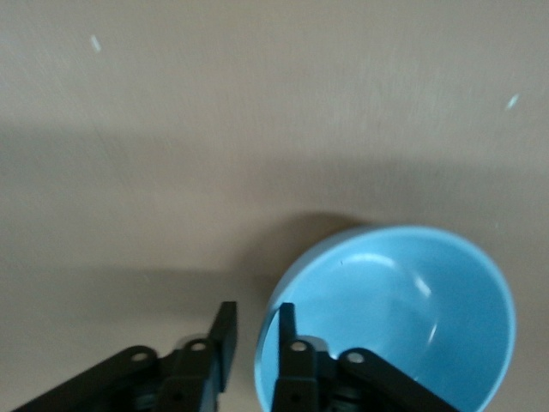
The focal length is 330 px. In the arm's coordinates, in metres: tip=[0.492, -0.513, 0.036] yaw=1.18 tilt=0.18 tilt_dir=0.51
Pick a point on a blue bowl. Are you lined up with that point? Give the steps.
Blue bowl: at (414, 295)
Spot straight below the gripper: (256, 335)
Offset right in the picture ~ 0.097 m
Offset up in the picture ~ 0.002 m
Picture right, in the arm's axes = (cos(yaw), sin(yaw)) = (cos(1.18), sin(1.18)) = (0.381, 0.925)
Picture up, in the arm's axes = (-sin(yaw), cos(yaw)) = (-0.925, 0.381)
Move = offset right * picture right + offset up * picture up = 0.097 * (0.381, 0.925) + 0.002 * (-0.925, 0.381) = (0.035, 0.090) m
Target = tip + move = (0.492, -0.513) + (0.035, 0.090) = (0.527, -0.423) m
Length of the move = sqrt(0.035**2 + 0.090**2) = 0.097 m
Lined up (within 0.02 m)? 0.097 >= 0.02, so no
